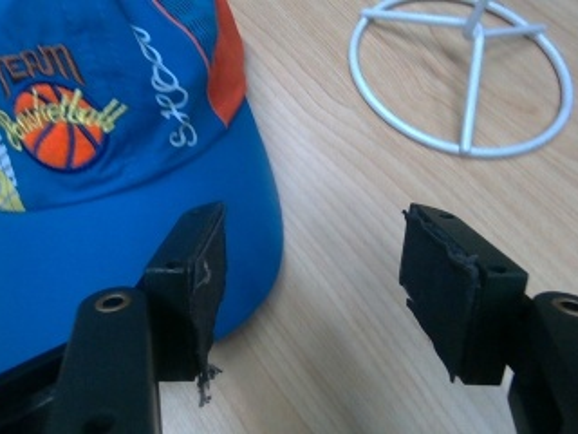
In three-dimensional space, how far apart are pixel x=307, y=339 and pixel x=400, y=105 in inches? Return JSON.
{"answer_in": 5.7}
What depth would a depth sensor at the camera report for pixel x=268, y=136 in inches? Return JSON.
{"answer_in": 8.7}
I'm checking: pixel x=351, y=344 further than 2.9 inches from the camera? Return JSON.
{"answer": true}
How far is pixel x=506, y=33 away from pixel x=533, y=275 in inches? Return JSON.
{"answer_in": 6.0}
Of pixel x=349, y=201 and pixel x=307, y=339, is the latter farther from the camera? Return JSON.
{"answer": false}
